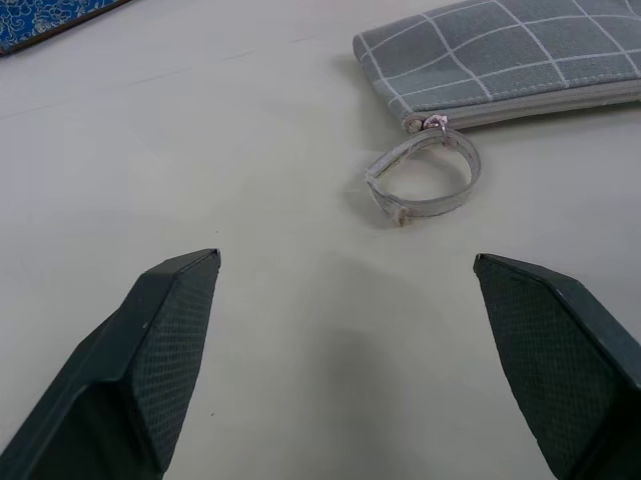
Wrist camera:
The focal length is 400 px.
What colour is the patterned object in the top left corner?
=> It is mainly blue, with a lighter pattern and a dark edge.
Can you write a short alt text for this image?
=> Two dark gripper fingers reach over a pale surface towards a zippered fabric item with a looped strap.
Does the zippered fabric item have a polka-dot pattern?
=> No, it has a grid pattern of pale lines.
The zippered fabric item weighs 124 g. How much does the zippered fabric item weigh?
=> 124 g
Estimate depth: the point at <500, 54>. Reply in plain English.
=> Somewhere near 0.189 meters.
